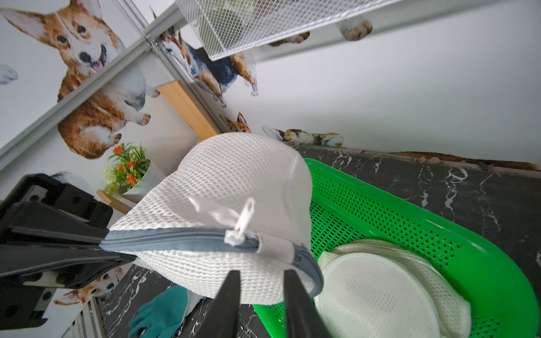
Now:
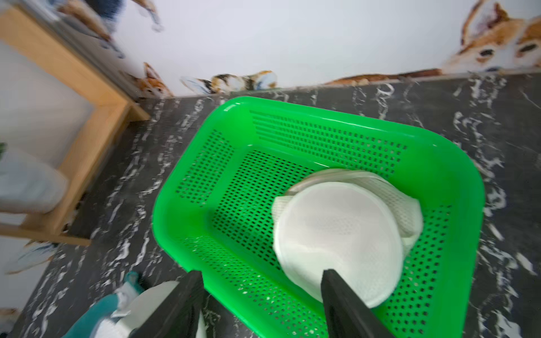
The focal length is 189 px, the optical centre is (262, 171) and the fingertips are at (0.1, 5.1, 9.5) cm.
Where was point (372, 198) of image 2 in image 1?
[416, 286]
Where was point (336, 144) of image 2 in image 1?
[388, 220]
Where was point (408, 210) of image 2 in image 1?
[456, 310]
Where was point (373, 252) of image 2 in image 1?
out of view
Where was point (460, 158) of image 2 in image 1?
[518, 279]
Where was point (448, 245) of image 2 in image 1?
out of view
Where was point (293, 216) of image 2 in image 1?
[336, 274]
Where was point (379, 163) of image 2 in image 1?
[432, 251]
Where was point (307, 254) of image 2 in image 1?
[342, 314]
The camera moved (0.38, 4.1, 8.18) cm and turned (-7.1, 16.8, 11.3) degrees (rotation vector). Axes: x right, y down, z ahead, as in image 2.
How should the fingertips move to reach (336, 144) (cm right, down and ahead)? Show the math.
Match in image 1: (388, 220)
Lens distortion: small, but non-square pixels can throw off triangulation
Depth ≈ 30.0 cm
Right of the camera ≈ 11.7 cm
Down from the camera ≈ -3.9 cm
Offset = (right, down, depth) - fingertips = (11.7, -3.9, 30.0) - (0.1, 5.1, 9.5) = (11.6, -9.0, 20.5) cm
Between the fingers? no
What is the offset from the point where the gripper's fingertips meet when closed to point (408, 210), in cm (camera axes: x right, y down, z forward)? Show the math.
Match in image 1: (456, 310)
Lens distortion: small
Corrected for the turn = (456, 310) rotated by (7.1, -16.8, -11.3) degrees = (374, 228)
Parallax in x = 374 - 408 = -34 px
Pixels from centre = 374 - 262 = 112 px
Depth = (focal length · move right - pixels from centre · move ahead) / parallax = (189 · 0.38 - 112 · 8.18) / (-34) = (71.82 - 916.16) / (-34) = -844.34 / (-34) = 24.8 cm
Right of the camera ≈ 19.1 cm
Down from the camera ≈ 4.8 cm
Offset = (right, down, depth) - fingertips = (19.1, 4.8, 24.8) - (0.1, 5.1, 9.5) = (19.0, -0.3, 15.3) cm
Between the fingers? no
